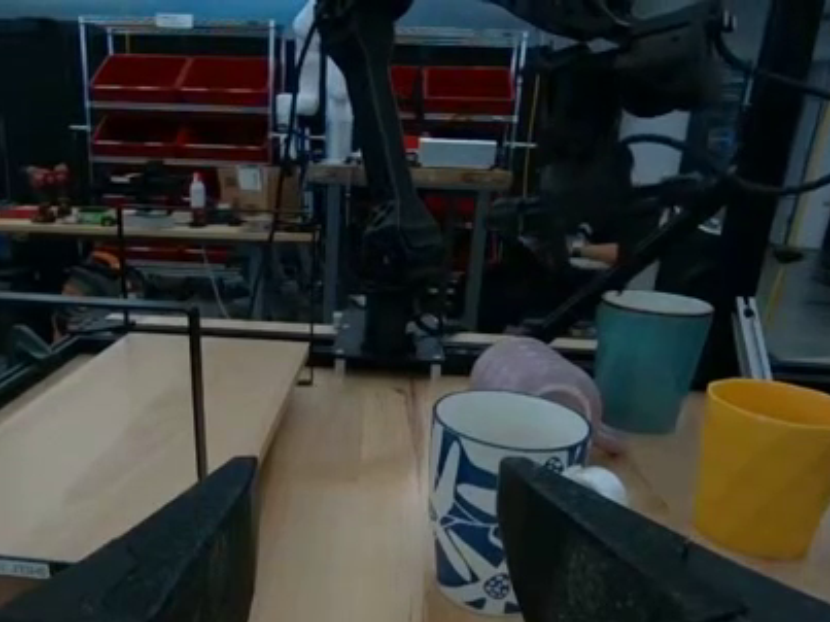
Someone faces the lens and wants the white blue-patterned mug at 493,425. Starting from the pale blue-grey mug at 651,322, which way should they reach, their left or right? Right.
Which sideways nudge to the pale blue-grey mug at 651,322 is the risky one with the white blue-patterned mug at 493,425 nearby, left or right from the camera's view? Left.
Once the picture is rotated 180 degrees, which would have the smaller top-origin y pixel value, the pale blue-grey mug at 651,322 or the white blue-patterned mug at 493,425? The white blue-patterned mug.
